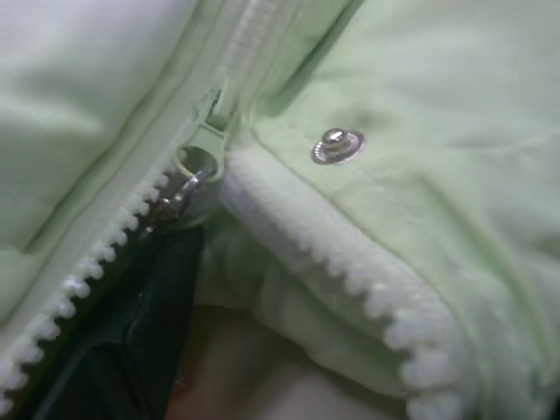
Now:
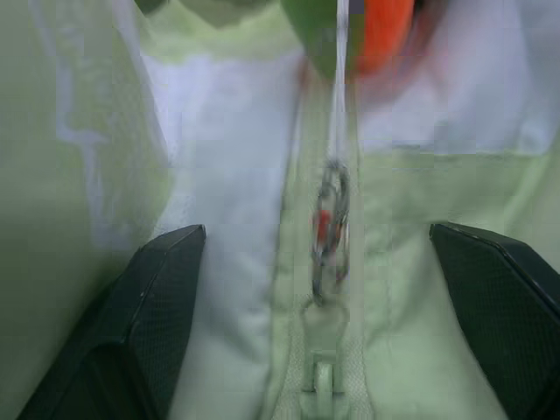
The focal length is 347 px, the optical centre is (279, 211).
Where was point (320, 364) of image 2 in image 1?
moved
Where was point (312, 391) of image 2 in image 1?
moved
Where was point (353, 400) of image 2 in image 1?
moved
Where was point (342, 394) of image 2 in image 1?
moved
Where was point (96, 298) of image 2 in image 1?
moved
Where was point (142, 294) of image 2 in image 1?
on the gripper
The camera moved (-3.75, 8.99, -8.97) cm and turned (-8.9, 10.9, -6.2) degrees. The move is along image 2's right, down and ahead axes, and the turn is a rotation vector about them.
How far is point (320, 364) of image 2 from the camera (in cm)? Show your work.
In image 1: it moved, so can't triangulate
Depth: about 9.2 cm
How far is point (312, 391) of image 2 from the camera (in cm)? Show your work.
In image 1: it moved, so can't triangulate
Depth: about 8.7 cm
